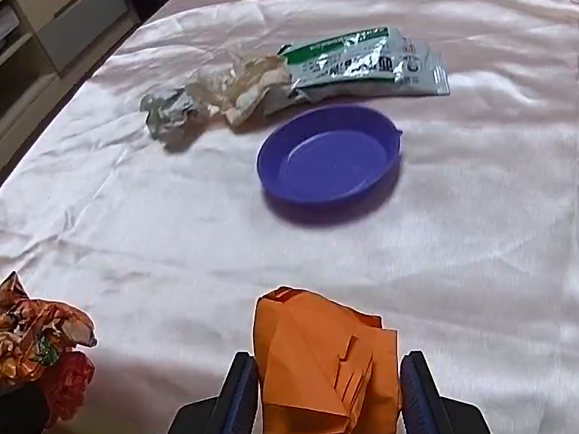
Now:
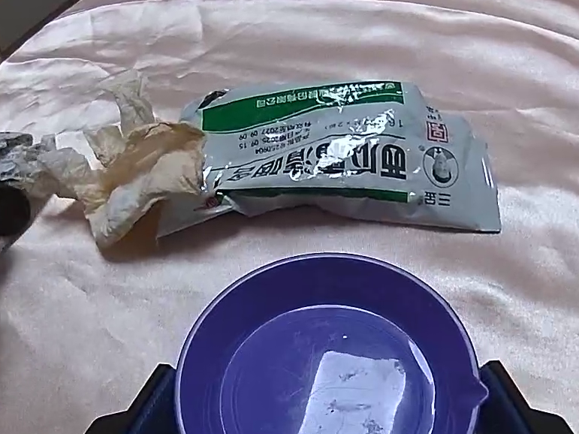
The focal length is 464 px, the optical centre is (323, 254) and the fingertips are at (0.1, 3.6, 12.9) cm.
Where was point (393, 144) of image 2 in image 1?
[384, 56]
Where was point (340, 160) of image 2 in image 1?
[358, 66]
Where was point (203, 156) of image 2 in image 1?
[287, 69]
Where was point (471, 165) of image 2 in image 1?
[430, 63]
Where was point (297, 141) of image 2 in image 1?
[334, 62]
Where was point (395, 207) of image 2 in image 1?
[388, 86]
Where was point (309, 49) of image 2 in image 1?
[336, 22]
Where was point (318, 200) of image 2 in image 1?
[348, 88]
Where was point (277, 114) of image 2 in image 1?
[322, 52]
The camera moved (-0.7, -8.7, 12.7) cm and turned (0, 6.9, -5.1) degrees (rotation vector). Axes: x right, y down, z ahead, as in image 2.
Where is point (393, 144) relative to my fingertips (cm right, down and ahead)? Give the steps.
Match in image 1: (384, 56)
Lens distortion: too large to triangulate
Depth by eye ≈ 15.2 cm
Right of the camera = (x - centre x) · depth / focal length = (393 - 323) · 15.2 / 464 = 2.3 cm
Down from the camera = (y - centre y) · depth / focal length = (144 - 254) · 15.2 / 464 = -3.6 cm
Offset = (right, down, depth) - fingertips = (2.3, -3.6, 15.2) - (0.1, 3.6, 12.9) = (2.2, -7.2, 2.3) cm
Between the fingers? no
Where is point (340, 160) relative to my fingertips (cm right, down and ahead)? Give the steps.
Match in image 1: (358, 66)
Lens distortion: too large to triangulate
Depth by eye ≈ 14.9 cm
Right of the camera = (x - centre x) · depth / focal length = (340 - 323) · 14.9 / 464 = 0.5 cm
Down from the camera = (y - centre y) · depth / focal length = (160 - 254) · 14.9 / 464 = -3.0 cm
Offset = (right, down, depth) - fingertips = (0.5, -3.0, 14.9) - (0.1, 3.6, 12.9) = (0.4, -6.6, 2.0) cm
Between the fingers? no
